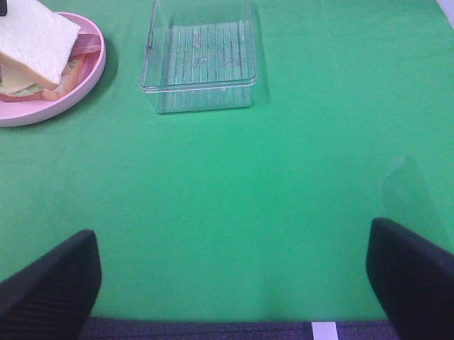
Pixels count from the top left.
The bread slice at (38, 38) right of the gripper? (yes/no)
No
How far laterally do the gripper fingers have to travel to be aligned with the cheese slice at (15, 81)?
25.9 centimetres to the left.
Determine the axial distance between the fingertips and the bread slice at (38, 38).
36.4 centimetres in the pointing direction.
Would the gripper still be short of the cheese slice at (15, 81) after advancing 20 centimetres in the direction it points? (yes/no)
Yes
